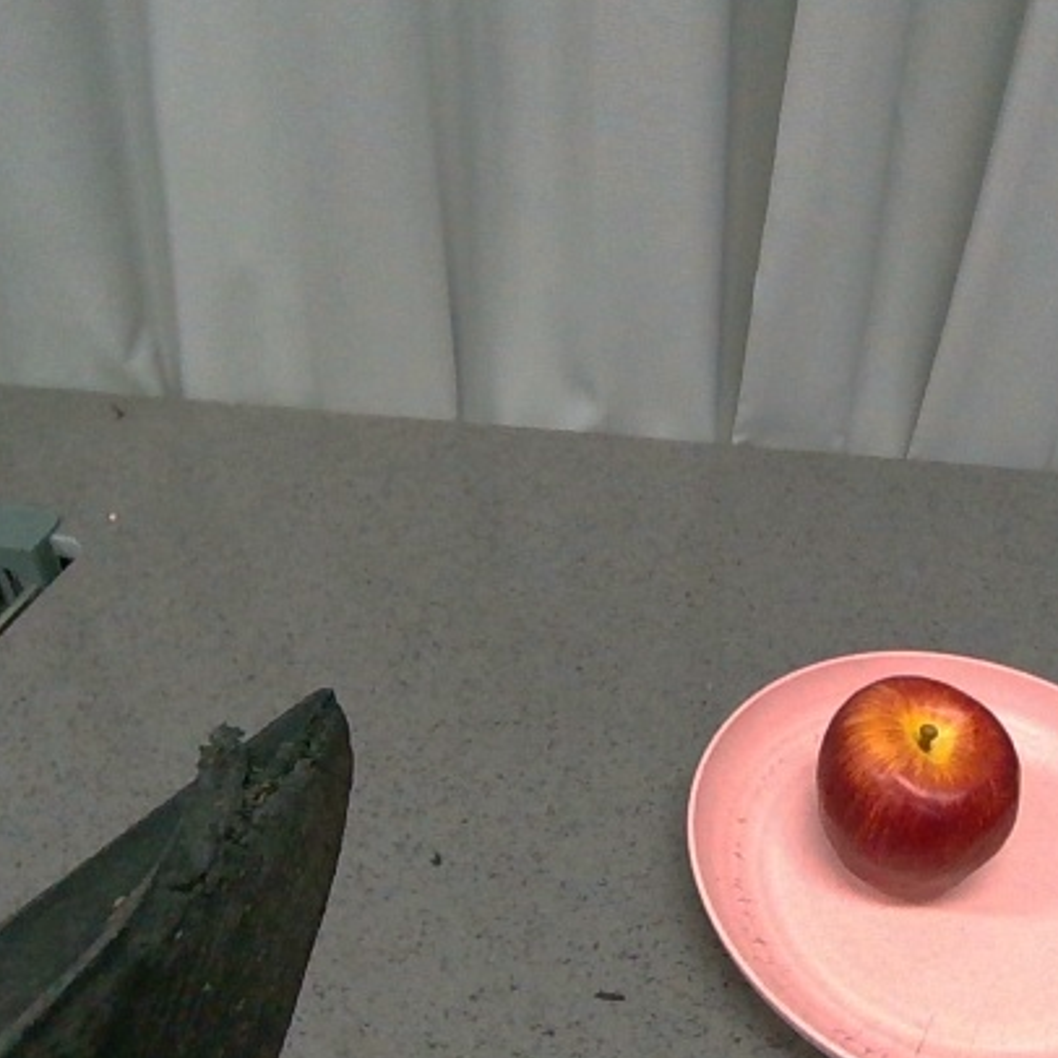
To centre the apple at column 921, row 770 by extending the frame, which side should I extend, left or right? right
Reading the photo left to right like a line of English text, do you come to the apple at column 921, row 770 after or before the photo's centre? after
